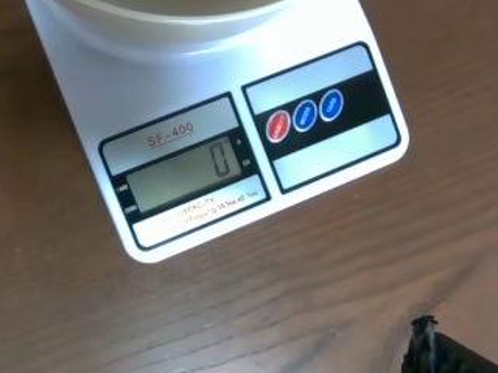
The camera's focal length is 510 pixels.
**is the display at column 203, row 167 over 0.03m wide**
No

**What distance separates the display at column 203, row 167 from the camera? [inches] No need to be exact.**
9in

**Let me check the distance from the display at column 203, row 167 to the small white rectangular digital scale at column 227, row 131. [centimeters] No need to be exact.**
2cm

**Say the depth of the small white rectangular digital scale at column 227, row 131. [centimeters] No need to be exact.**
24cm

